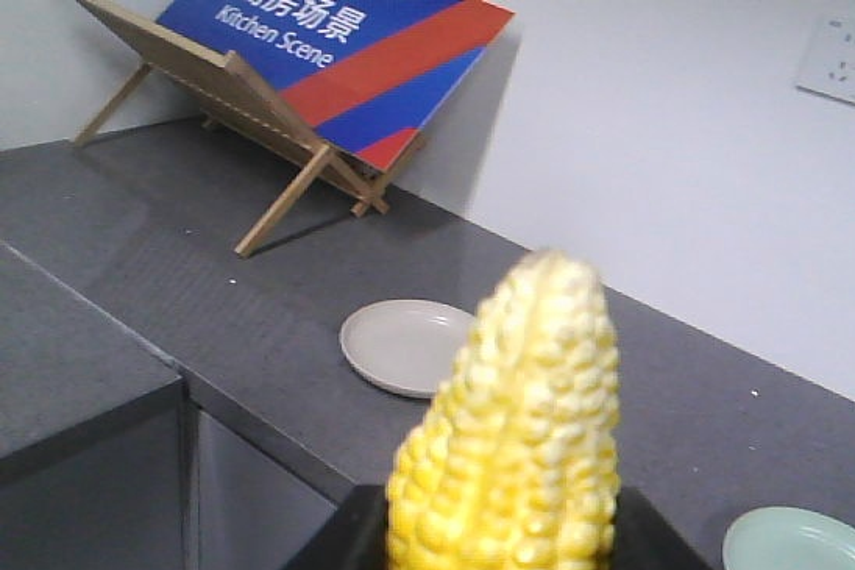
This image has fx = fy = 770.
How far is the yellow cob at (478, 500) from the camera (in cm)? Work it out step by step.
Real span ≈ 3.3 cm
Edge pixels: (389, 497), (614, 507)
Span in pixels = √((614 − 389)² + (507 − 497)²) = 225 px
Distance = focal length × real span / span in pixels = 770 × 3.3 / 225 = 11.3 cm
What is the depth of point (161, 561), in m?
0.986
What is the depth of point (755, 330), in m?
1.096
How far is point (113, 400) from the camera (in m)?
0.787
